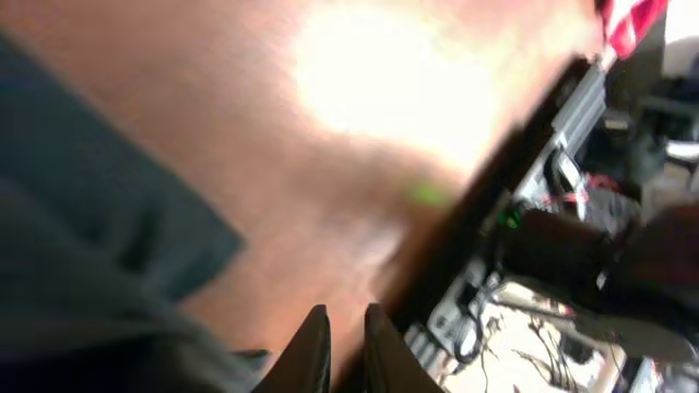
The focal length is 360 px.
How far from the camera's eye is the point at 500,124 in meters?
0.283

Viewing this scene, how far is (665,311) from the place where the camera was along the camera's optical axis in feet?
0.591

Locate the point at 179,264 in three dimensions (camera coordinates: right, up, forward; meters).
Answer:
(-0.070, -0.028, 0.145)

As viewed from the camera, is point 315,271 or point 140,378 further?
point 315,271

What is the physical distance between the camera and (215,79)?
5.55 inches

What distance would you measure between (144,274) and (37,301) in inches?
1.27

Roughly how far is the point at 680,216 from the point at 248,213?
0.783 ft

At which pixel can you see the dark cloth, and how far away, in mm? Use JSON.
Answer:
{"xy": [98, 240], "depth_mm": 125}

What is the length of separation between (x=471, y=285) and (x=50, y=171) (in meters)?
0.242

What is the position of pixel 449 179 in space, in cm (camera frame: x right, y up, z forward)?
(7.2, 1.3, 25.8)

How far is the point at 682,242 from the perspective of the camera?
18.7cm

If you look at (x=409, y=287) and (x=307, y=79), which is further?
(x=409, y=287)

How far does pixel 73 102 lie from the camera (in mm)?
114

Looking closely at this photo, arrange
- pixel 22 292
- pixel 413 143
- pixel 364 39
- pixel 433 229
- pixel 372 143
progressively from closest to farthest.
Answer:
pixel 22 292, pixel 364 39, pixel 372 143, pixel 413 143, pixel 433 229

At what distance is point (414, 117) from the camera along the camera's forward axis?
218 mm

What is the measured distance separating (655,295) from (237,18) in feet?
0.798

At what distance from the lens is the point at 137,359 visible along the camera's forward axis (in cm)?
14.4

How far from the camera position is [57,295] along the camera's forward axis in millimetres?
122
